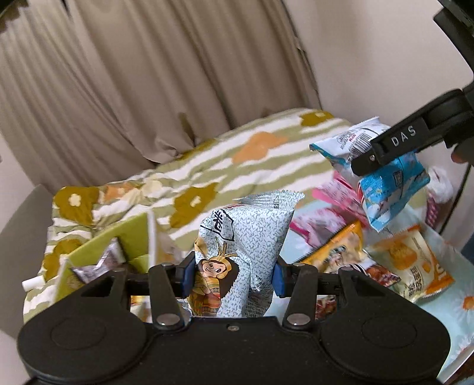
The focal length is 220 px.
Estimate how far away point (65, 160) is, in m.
1.196
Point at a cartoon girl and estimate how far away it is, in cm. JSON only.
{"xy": [216, 274], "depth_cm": 12.1}
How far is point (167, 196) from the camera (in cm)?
100.7
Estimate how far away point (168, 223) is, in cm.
86.3
